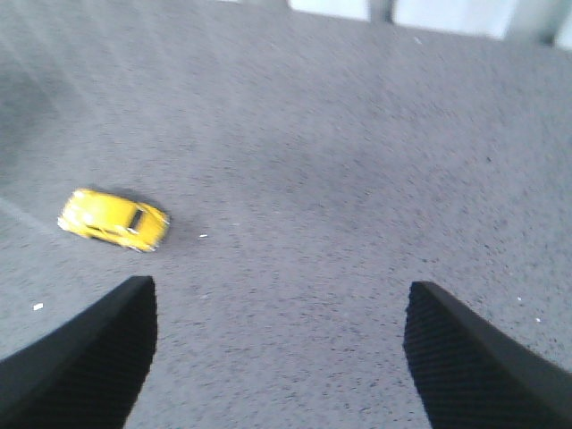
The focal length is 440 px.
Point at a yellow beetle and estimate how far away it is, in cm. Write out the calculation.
Location: (116, 219)
Opposite edges: (108, 240), (120, 196)
Size in pixels = √((120 - 108)² + (240 - 196)²) = 46 px
Real size ≈ 4.2 cm
Distance = focal length · real size / size in pixels = 440 · 4.2 / 46 = 40.2 cm
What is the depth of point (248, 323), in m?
0.413
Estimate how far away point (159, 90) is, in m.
0.535
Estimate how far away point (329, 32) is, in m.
0.549
